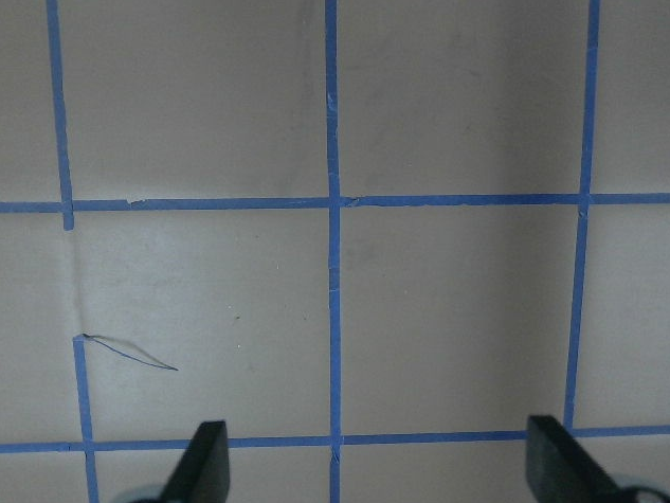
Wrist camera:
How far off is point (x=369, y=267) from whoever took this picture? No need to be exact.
0.47 m

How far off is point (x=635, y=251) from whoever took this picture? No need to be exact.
0.48 m

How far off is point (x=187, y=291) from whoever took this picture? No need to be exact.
0.47 m

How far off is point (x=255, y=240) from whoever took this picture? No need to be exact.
0.47 m

